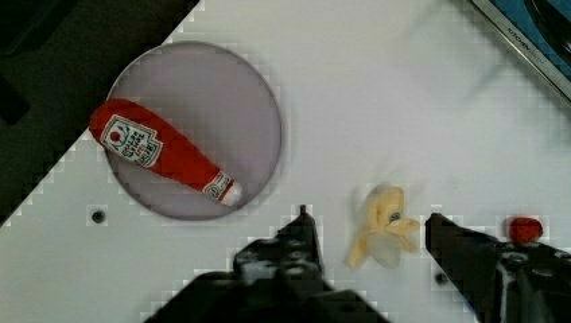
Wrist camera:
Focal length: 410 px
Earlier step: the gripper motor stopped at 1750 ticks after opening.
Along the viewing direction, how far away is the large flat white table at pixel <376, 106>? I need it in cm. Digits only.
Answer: 60.7
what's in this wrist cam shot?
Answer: A white surface with a red ketchup bottle on a round grey plate, a pale yellow peeled toy banana, a small red object at the right, something blue in the top right corner and dark gripper parts at the bottom.
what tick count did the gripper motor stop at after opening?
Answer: It stopped at 1750 ticks.
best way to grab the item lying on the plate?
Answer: Close the jaws gently across its narrow width around the middle and lift straight up so the plate doesn't get dragged.
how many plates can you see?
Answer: just one
